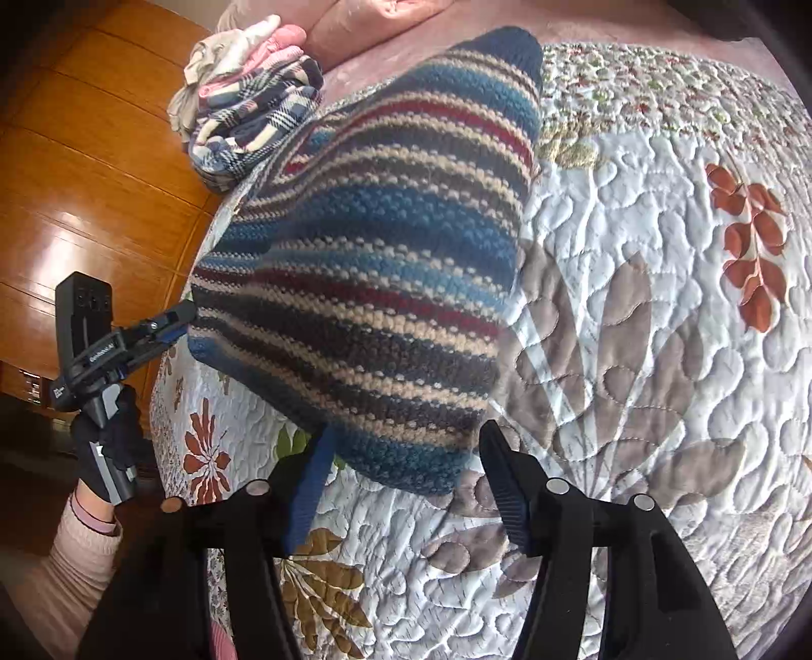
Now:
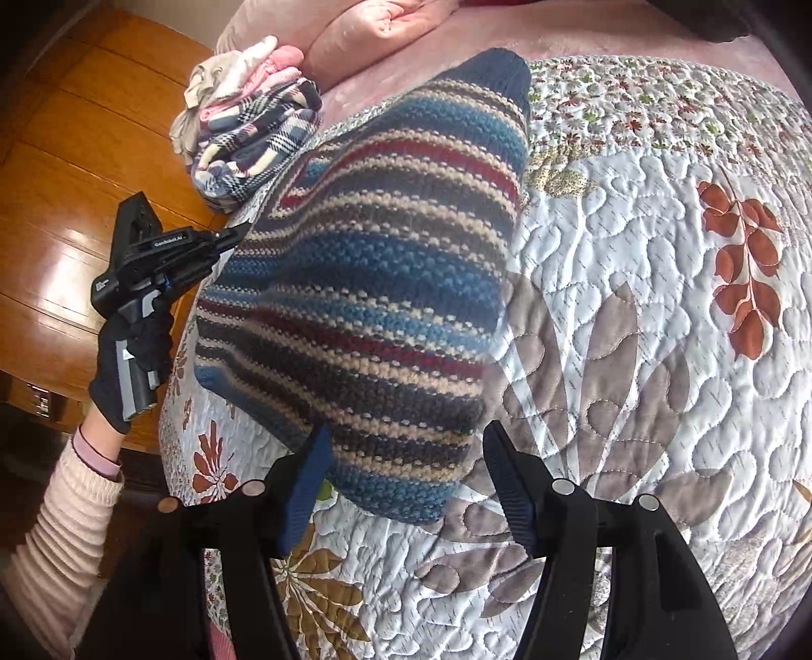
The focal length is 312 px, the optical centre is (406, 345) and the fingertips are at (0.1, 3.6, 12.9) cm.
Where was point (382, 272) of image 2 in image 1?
[400, 222]
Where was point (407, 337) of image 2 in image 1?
[426, 289]
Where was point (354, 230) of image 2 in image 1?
[369, 182]
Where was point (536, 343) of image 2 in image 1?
[550, 308]
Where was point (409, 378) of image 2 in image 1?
[426, 334]
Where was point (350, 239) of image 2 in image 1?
[365, 190]
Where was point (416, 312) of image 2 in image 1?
[436, 262]
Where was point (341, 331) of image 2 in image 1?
[354, 282]
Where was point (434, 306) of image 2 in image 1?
[455, 257]
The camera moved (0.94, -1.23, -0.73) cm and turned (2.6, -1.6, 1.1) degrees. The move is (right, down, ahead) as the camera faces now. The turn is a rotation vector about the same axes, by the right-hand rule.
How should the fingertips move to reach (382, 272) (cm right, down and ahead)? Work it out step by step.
Same point in image 1: (400, 222)
Lens distortion: too large to triangulate
Depth by eye ≈ 12.7 cm
Right of the camera = (x − centre x) × depth ÷ focal length = (382 − 406) × 12.7 ÷ 312 = -1.0 cm
Down from the camera = (y − centre y) × depth ÷ focal length = (272 − 345) × 12.7 ÷ 312 = -3.0 cm
From the fingertips = (right, down, depth) − fingertips = (-1.0, -3.0, 12.7) − (0.1, 3.6, 12.9) = (-1.1, -6.6, -0.2) cm
Between the fingers? no
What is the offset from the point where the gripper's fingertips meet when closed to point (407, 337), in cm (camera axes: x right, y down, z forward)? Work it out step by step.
Same point in image 1: (426, 289)
Lens distortion: small
Corrected for the turn = (426, 289) rotated by (-2.6, 1.6, -1.1) degrees = (434, 303)
Parallax in y = 303 − 337 = -34 px
Pixels from centre = 303 − 345 = -42 px
Depth = (focal length × move down − pixels from centre × move ahead) ÷ parallax = (312 × (-1.23) − (-42) × (-0.73)) ÷ (-34) = (-383.76 − 30.66) ÷ (-34) = -414.42 ÷ (-34) = 12.2 cm
Right of the camera = (x − centre x) × depth ÷ focal length = (407 − 406) × 12.2 ÷ 312 = 0.0 cm
Down from the camera = (y − centre y) × depth ÷ focal length = (337 − 345) × 12.2 ÷ 312 = -0.3 cm
From the fingertips = (right, down, depth) − fingertips = (0.0, -0.3, 12.2) − (0.1, 3.6, 12.9) = (-0.1, -3.9, -0.7) cm
Between the fingers? no
